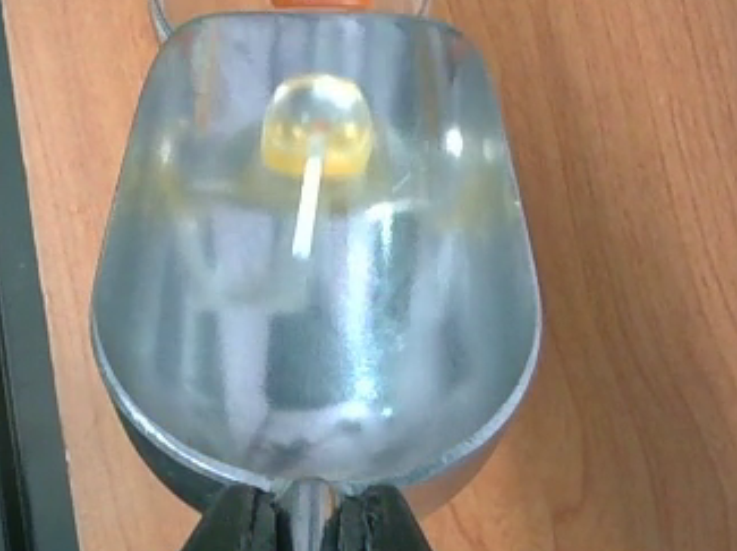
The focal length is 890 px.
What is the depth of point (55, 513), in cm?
28.1
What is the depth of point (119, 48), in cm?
30.7
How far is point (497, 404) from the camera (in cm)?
11.2
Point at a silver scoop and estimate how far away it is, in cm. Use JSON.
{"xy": [314, 291], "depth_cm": 12.8}
